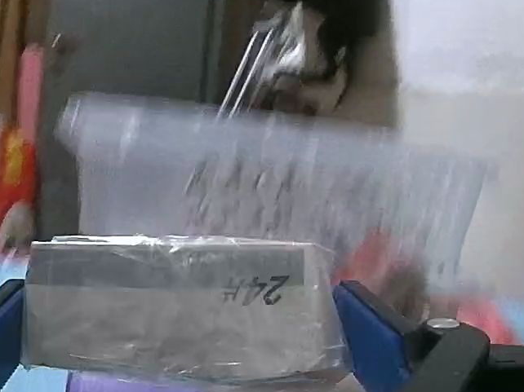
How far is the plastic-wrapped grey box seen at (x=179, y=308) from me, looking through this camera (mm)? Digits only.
132

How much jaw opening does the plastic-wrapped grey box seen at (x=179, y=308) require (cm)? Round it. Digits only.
3

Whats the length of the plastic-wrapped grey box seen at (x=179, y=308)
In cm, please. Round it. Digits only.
7

